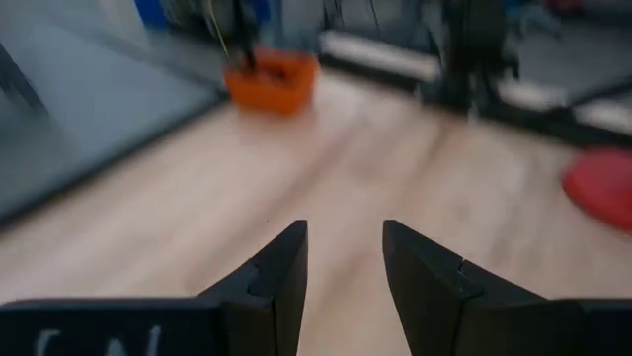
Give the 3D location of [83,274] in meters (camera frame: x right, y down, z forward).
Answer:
(-0.276, 0.109, 0.370)

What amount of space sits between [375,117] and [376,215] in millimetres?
245

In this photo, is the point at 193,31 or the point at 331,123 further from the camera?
the point at 193,31

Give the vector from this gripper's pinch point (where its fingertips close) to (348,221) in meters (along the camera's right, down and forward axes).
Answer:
(0.029, 0.034, 0.317)

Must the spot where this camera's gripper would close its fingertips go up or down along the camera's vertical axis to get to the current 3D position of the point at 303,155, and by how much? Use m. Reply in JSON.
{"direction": "up", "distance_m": 0.060}

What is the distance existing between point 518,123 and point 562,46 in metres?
3.450

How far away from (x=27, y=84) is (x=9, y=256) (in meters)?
2.571

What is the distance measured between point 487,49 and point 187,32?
10.984ft

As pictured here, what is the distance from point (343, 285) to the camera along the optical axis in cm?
36.0

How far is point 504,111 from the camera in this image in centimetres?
57.9

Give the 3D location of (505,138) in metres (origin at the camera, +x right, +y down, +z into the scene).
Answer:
(0.327, -0.073, 0.557)

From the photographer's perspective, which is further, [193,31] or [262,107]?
[193,31]

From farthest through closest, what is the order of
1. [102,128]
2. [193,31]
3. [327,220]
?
1. [193,31]
2. [102,128]
3. [327,220]

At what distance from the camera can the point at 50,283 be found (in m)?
0.362

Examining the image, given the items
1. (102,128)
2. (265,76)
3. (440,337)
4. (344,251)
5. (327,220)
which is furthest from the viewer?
(102,128)

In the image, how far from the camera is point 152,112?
7.306 ft

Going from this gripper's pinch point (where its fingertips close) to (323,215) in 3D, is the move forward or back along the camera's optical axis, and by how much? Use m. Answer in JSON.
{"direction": "forward", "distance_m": 0.325}

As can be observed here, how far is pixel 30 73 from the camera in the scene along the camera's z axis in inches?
103.77

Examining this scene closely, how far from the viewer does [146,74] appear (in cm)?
264.4

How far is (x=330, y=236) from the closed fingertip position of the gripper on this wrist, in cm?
30.3

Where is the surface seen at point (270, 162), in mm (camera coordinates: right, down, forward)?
(-78, -29, 513)

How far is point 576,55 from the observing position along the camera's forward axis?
116.13 inches

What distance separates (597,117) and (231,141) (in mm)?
662

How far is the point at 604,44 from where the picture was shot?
310.7 centimetres

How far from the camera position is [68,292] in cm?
35.4

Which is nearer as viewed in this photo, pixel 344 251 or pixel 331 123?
pixel 344 251
